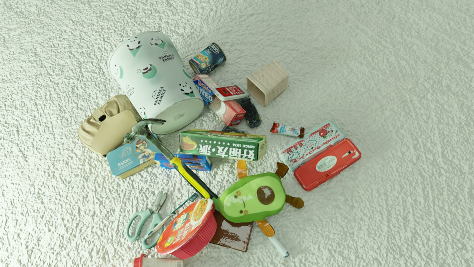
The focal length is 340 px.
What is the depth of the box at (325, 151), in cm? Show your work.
Edges: (295, 178), (351, 140)
Real span ≈ 20.0 cm
Span in pixels = √((351 - 295)² + (178 - 140)²) = 68 px
Depth = focal length · real span / span in pixels = 340 · 20.0 / 68 = 100.0 cm
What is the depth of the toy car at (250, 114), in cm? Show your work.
Edges: (243, 98), (256, 126)
Real span ≈ 10.0 cm
Span in pixels = √((256 - 243)² + (126 - 98)²) = 31 px
Depth = focal length · real span / span in pixels = 340 · 10.0 / 31 = 109.7 cm
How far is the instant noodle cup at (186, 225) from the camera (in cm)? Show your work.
Edges: (212, 200), (158, 254)
Real span ≈ 20.4 cm
Span in pixels = √((212 - 158)² + (254 - 200)²) = 76 px
Depth = focal length · real span / span in pixels = 340 · 20.4 / 76 = 91.3 cm
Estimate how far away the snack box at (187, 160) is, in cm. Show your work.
Edges: (154, 160), (211, 163)
Real span ≈ 17.2 cm
Span in pixels = √((211 - 154)² + (163 - 160)²) = 57 px
Depth = focal length · real span / span in pixels = 340 · 17.2 / 57 = 102.6 cm
